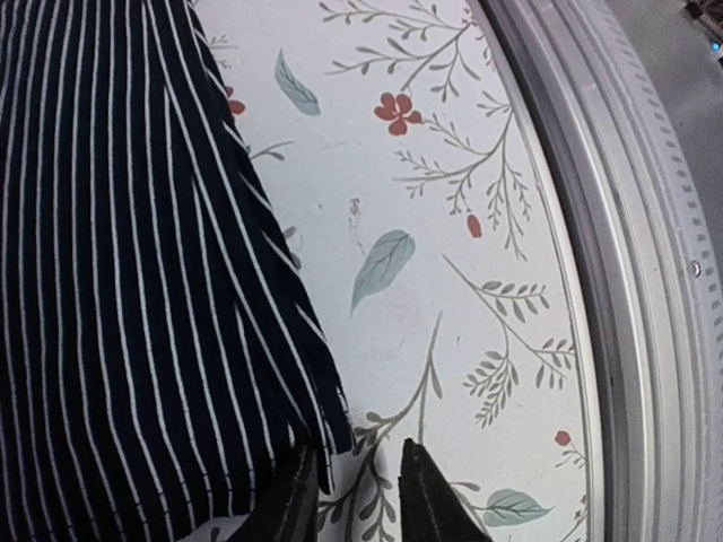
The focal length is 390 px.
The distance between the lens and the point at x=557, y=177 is 15.1 cm.
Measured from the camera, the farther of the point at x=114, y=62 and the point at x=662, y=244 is the point at x=662, y=244.
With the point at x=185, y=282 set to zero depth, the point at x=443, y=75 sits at 5.3 cm.
